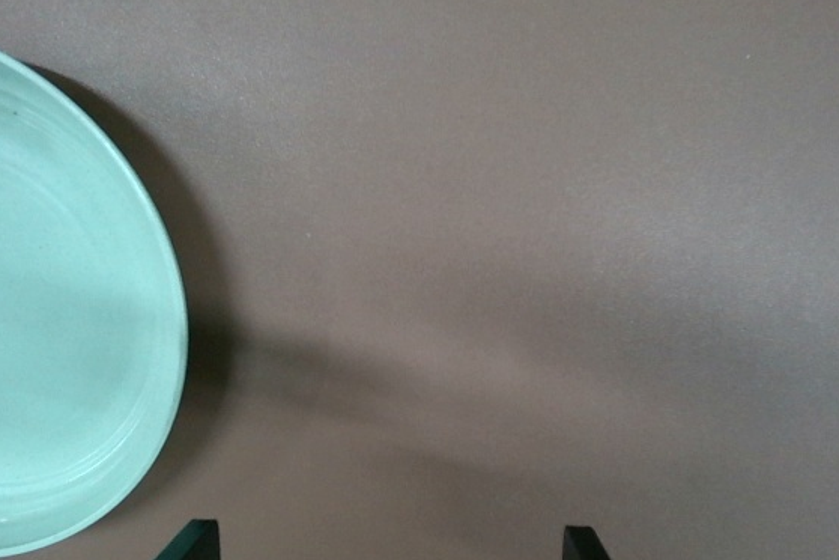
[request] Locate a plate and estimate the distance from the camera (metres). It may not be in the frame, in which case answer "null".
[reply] x=47, y=378, 0.24 m
